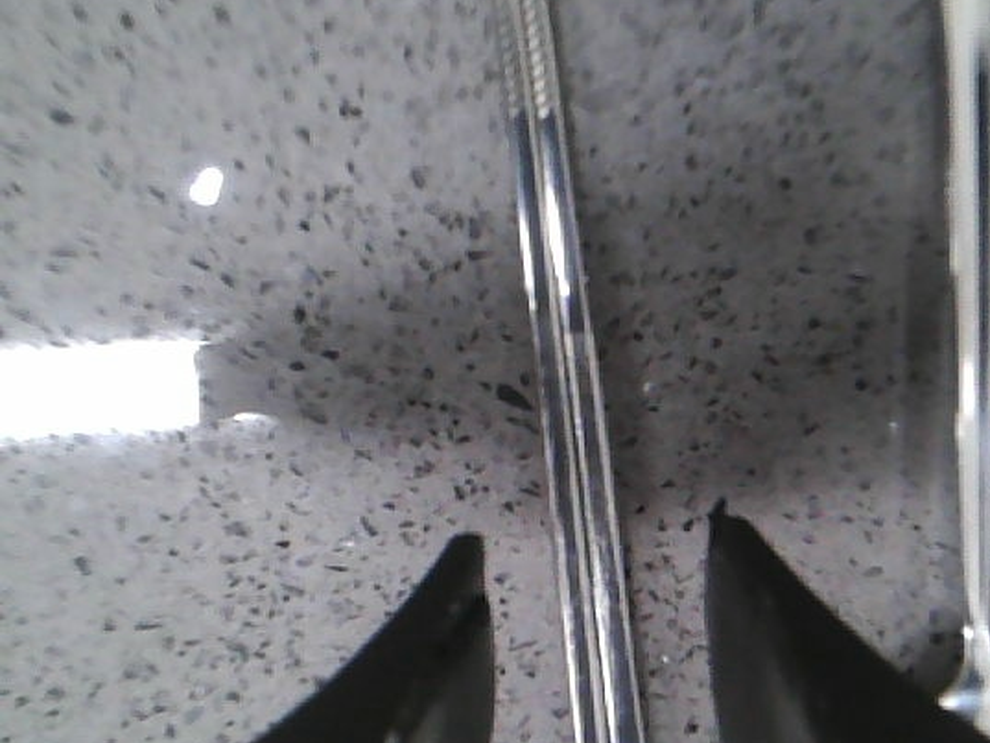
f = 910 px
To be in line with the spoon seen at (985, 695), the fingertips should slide eight centimetres right.
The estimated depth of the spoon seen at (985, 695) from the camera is eighteen centimetres.
